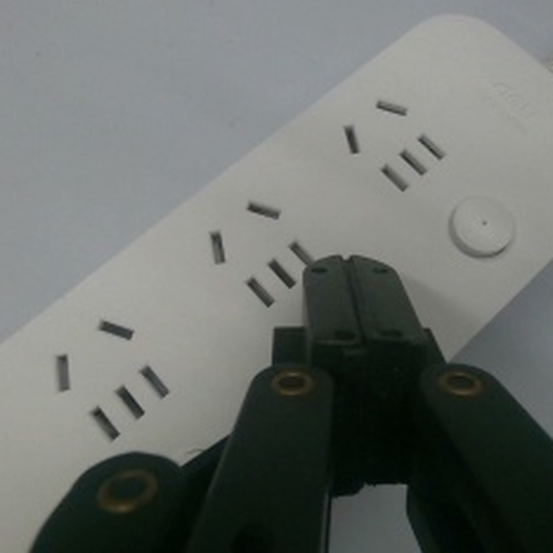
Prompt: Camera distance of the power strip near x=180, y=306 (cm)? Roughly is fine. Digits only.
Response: 11

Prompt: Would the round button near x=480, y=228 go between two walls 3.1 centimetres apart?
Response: yes

